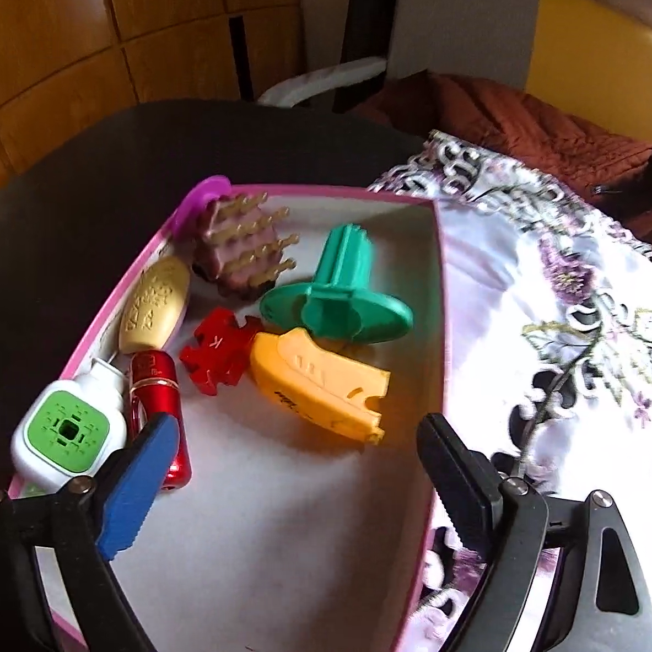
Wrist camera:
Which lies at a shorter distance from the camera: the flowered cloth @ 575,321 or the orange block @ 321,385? The orange block.
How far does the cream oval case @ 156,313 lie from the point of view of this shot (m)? 0.18 metres.
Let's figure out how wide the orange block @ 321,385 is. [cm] 3 centimetres.
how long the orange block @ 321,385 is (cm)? 6 centimetres.
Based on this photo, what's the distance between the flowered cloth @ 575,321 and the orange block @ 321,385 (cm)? 19 centimetres.
